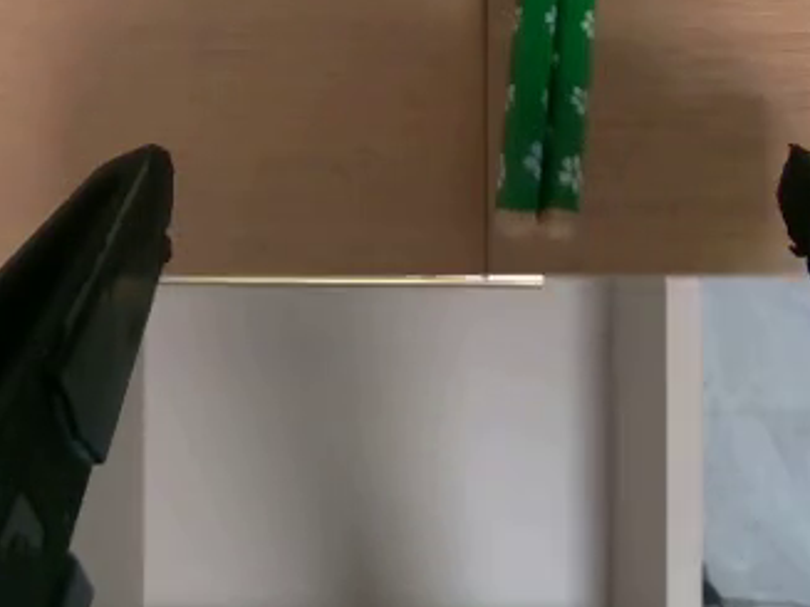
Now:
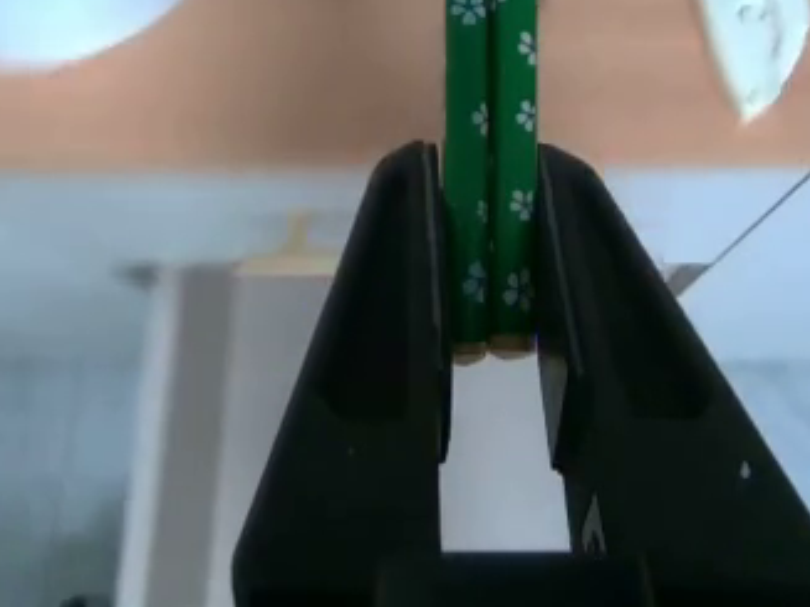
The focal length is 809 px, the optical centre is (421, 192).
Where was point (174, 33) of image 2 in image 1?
out of view
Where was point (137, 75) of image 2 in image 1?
out of view
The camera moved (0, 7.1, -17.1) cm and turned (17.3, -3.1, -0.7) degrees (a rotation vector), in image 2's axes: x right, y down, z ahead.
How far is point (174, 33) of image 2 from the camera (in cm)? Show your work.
Match in image 1: out of view, so can't triangulate
Estimated depth ≈ 34.4 cm
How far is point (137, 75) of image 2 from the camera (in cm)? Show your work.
Match in image 1: out of view, so can't triangulate
Estimated depth ≈ 33.8 cm
